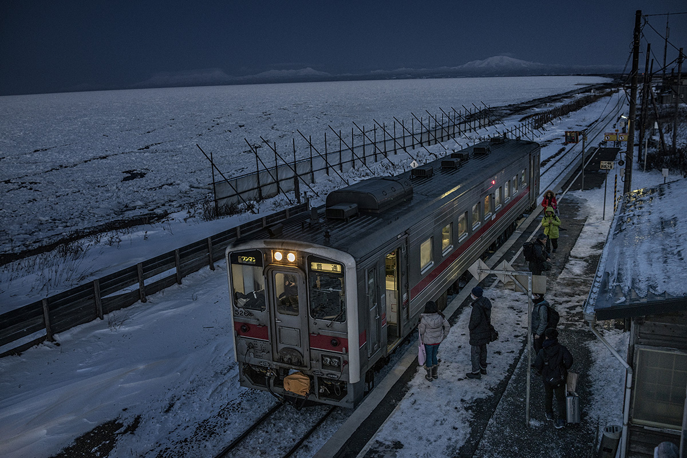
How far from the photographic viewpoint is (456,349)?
11.2 metres

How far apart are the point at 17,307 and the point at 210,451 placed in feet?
26.7

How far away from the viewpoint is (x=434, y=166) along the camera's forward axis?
52.8 ft

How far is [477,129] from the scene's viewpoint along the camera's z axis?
56.8m

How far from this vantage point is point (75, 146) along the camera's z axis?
58.6 m

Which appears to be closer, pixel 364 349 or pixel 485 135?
pixel 364 349

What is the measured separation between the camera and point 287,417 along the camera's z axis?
8977mm

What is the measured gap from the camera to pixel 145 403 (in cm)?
956

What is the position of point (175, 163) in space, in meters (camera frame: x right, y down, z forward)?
(-14.38, -5.61, 44.72)

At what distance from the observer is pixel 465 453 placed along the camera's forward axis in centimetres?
787

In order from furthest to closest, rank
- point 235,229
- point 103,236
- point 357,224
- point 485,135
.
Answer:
point 485,135
point 103,236
point 235,229
point 357,224

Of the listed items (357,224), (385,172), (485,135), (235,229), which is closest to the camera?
(357,224)

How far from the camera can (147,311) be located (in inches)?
523

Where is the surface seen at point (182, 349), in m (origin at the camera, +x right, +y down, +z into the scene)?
(-3.51, 2.63, 11.42)

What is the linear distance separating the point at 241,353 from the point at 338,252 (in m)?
2.77

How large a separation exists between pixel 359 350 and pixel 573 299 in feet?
24.4

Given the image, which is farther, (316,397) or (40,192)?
(40,192)

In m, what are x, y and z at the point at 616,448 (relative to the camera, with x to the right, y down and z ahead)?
(3.70, 2.98, 7.09)

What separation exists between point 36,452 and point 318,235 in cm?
559

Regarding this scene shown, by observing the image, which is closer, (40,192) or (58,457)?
(58,457)

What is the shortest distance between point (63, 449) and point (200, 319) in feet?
16.0

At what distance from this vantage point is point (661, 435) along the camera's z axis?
675 cm

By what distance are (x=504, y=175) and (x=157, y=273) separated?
11379 millimetres
